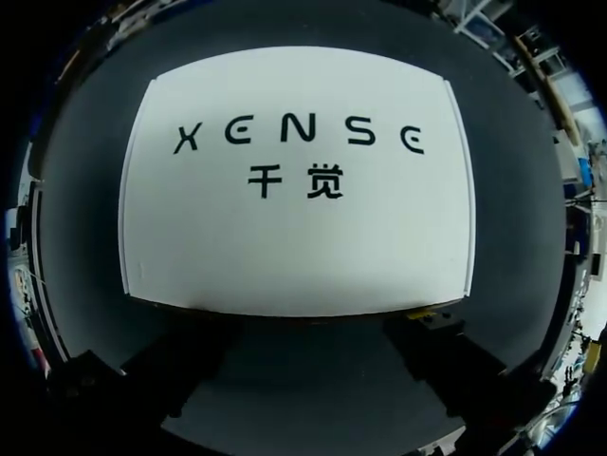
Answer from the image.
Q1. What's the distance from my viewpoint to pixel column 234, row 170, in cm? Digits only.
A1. 8.1

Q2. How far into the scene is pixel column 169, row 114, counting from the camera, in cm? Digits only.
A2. 7.7

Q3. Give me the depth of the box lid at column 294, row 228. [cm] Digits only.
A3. 8.3

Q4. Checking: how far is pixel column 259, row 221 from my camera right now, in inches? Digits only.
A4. 3.2

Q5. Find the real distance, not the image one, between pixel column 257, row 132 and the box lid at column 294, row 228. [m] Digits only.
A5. 0.048

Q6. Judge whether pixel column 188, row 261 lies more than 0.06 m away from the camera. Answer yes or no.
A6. yes

